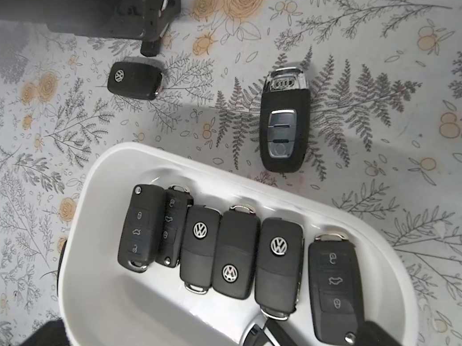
Quick check: is the end effector to the left of the Audi fob at pixel column 285, row 118? Return a boolean.

True

fingertips past the Audi fob at pixel column 285, row 118 after moving the gripper 7cm forward? Return a boolean.

False

